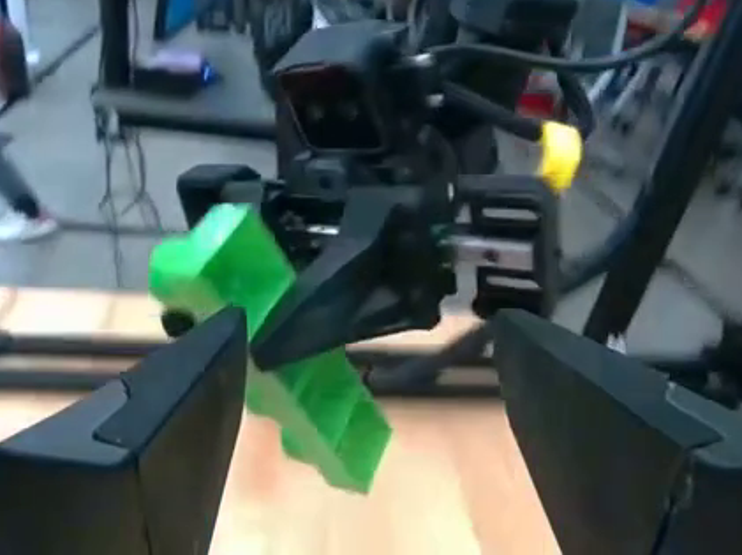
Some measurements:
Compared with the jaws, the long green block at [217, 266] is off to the left.
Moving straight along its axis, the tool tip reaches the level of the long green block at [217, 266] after 0.070 meters.
